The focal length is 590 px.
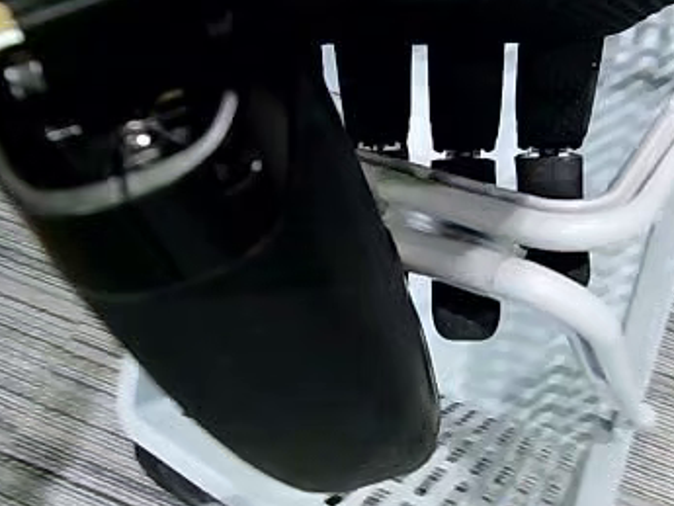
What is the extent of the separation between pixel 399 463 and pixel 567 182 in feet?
0.211

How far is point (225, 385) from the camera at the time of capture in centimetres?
7.2

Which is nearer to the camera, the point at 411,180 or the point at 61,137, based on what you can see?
the point at 61,137

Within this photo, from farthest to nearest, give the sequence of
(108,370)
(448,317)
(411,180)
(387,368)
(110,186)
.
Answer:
(108,370) > (448,317) > (411,180) > (387,368) > (110,186)

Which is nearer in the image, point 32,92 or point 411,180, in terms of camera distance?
point 32,92

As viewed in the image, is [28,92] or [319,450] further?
[319,450]

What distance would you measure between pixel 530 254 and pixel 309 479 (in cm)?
5.9

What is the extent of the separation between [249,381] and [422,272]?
0.047 metres

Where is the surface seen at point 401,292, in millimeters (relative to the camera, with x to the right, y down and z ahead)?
(9, 5, 79)

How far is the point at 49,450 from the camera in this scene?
0.560 meters

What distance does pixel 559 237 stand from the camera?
103mm

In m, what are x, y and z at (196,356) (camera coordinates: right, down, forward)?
(-0.015, 0.011, 0.067)

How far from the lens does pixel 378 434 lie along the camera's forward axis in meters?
0.086

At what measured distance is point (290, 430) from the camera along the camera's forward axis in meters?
0.081

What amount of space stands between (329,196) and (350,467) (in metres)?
0.047

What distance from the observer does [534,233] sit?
4.02 inches

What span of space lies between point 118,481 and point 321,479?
0.508 m

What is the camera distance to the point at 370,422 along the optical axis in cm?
8.4

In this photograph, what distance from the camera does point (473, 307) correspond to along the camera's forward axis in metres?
0.129

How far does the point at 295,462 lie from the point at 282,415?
0.013m

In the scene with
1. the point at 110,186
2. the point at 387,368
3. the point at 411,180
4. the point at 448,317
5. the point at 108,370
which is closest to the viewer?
the point at 110,186

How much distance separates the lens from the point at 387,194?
0.110 m

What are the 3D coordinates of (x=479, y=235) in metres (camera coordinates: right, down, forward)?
(0.026, -0.003, 0.105)
